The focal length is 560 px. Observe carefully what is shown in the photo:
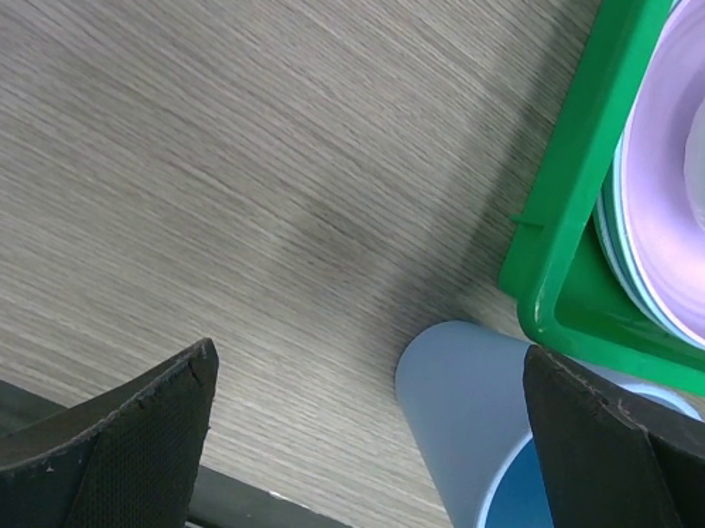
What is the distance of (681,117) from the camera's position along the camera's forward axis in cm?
27.0

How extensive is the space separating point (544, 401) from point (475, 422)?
0.053 meters

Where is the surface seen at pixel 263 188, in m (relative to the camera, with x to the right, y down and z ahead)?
(-0.039, -0.033, 0.251)

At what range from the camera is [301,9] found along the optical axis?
9.56 inches

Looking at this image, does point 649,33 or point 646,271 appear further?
point 646,271

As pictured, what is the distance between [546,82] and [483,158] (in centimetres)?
4.9

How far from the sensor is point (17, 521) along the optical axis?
0.068 meters

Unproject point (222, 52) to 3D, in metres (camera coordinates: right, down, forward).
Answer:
(-0.054, -0.088, 0.239)

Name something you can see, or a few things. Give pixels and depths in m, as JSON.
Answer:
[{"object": "cup", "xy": [500, 427], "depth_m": 0.165}]

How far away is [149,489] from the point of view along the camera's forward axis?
0.105 m

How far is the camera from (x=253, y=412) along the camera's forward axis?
0.873 feet

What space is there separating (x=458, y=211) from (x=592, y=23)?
0.115 metres

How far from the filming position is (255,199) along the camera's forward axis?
0.251 metres

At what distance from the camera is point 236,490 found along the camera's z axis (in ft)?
0.930

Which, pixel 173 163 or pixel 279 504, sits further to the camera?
pixel 279 504

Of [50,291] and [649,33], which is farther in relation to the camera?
[50,291]

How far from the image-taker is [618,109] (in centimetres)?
21.5

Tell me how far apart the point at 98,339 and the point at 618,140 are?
0.234m
